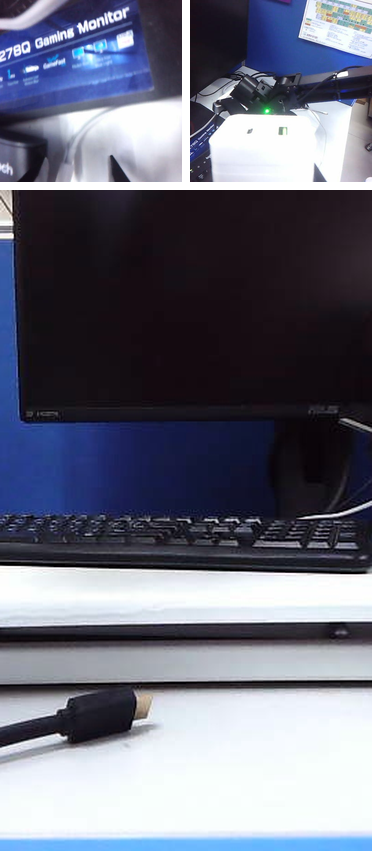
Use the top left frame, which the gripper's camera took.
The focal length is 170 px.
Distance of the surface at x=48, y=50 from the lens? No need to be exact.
11 cm
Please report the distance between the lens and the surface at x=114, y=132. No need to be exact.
11 cm
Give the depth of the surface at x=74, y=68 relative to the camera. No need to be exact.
11 cm
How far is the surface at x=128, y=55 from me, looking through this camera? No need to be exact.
9 cm
